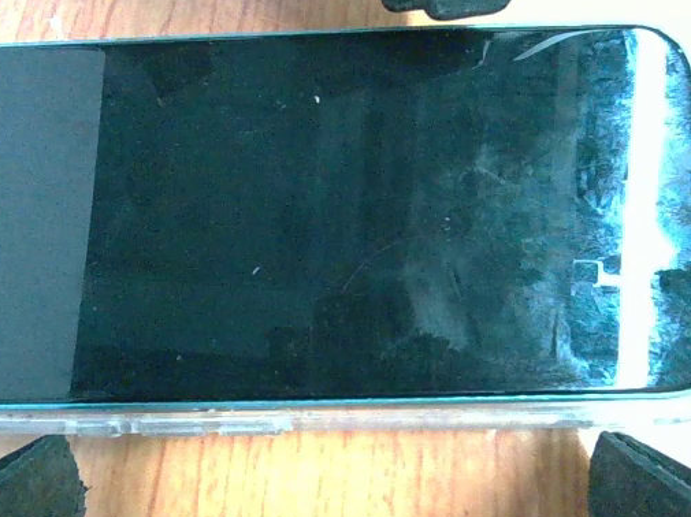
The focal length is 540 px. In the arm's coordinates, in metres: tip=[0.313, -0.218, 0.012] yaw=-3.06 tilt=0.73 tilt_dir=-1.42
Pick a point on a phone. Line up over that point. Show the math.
Phone: at (453, 218)
Where the gripper would land: (334, 467)
Error right in the image ≈ 0.023 m
Error up in the image ≈ 0.044 m
Image right, in the arm's axes = (cos(yaw), sin(yaw)) = (cos(-3.06), sin(-3.06)) = (-0.997, -0.082)
Image up, in the arm's axes = (-sin(yaw), cos(yaw)) = (0.082, -0.997)
Move = error right · image right + error up · image up = 0.023 · (-0.997, -0.082) + 0.044 · (0.082, -0.997) = (-0.019, -0.046) m
New position = tip + move = (0.313, -0.218) + (-0.019, -0.046) = (0.294, -0.264) m
Length of the move = √((-0.019)² + (-0.046)²) = 0.050 m
Lined up to begin with (within 0.02 m)? 0.050 ≥ 0.02, so no
